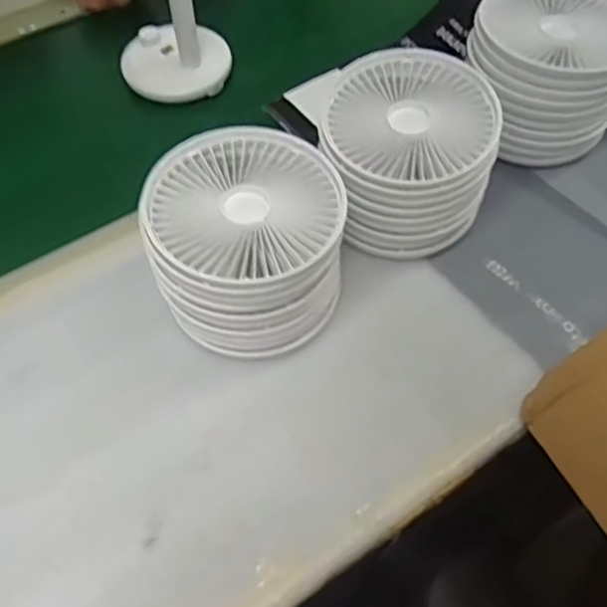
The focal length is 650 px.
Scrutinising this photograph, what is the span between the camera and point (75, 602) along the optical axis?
1.305ft

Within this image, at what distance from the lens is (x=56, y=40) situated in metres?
0.868

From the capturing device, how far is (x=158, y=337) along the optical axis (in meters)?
0.490

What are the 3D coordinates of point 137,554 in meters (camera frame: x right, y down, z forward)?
(-0.105, 0.160, 0.413)

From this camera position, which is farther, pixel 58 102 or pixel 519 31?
pixel 58 102

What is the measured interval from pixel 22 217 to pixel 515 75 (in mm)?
687

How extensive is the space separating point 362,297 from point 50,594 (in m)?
0.298

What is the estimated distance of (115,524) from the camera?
1.391ft

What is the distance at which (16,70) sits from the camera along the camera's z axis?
0.859m

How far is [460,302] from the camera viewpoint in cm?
50.9

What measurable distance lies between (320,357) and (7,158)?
623 mm

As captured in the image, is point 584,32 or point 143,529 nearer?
point 143,529

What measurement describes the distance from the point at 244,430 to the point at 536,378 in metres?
0.213

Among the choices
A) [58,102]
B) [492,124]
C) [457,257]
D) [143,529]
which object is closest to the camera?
[143,529]

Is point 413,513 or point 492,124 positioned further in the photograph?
point 492,124

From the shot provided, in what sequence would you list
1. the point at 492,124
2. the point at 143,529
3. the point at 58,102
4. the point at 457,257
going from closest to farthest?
the point at 143,529 → the point at 492,124 → the point at 457,257 → the point at 58,102

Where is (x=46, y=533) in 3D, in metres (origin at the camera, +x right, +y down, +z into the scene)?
(-0.167, 0.149, 0.422)

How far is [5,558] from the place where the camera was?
0.412m

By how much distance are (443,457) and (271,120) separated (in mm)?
360

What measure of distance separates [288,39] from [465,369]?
0.619 metres

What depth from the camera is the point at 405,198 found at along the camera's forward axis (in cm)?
47.7

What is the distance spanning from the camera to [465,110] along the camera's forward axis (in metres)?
0.500

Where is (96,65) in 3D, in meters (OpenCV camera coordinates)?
(-0.287, -0.329, 0.899)
